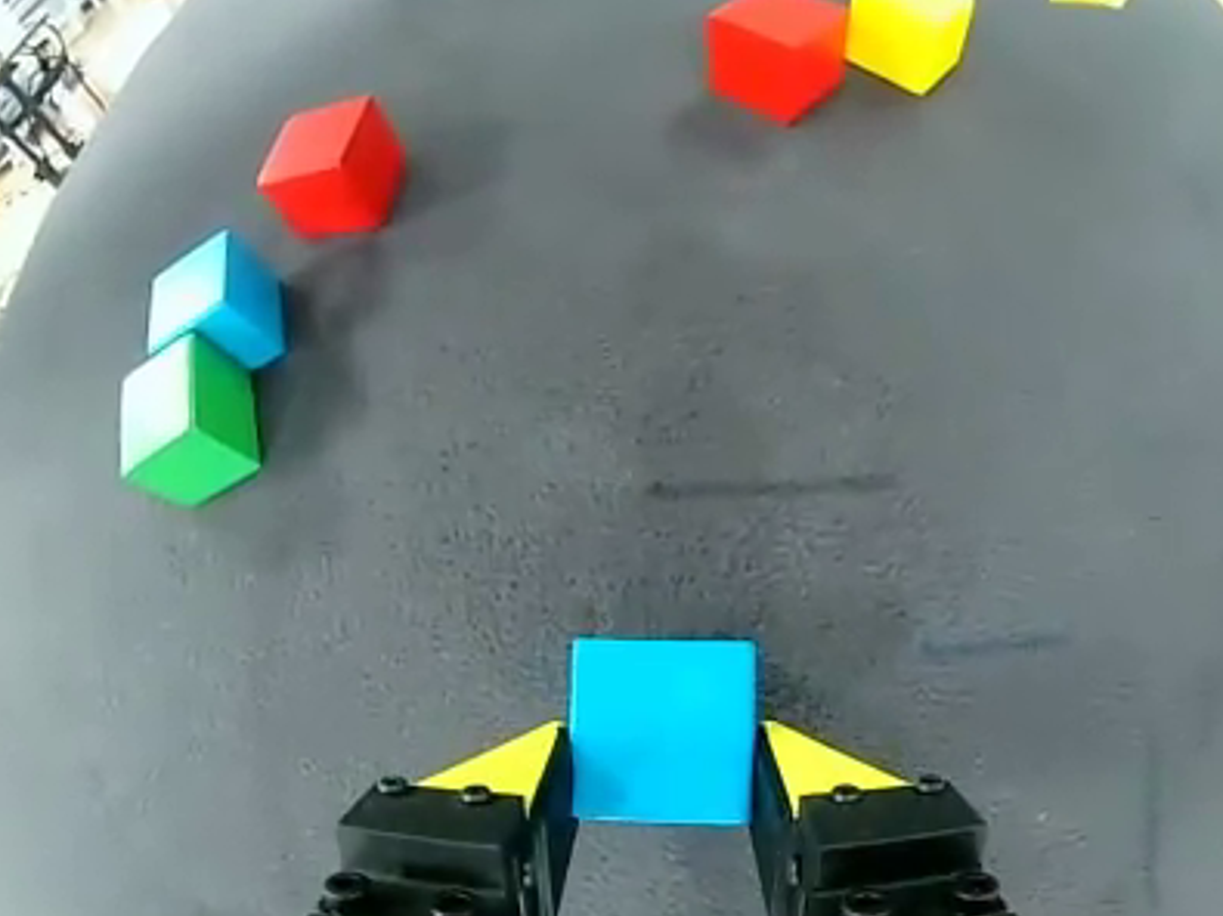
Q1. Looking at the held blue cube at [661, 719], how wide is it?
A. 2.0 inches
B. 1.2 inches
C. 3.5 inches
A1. B.

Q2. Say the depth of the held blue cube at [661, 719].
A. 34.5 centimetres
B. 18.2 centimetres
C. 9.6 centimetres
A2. C.

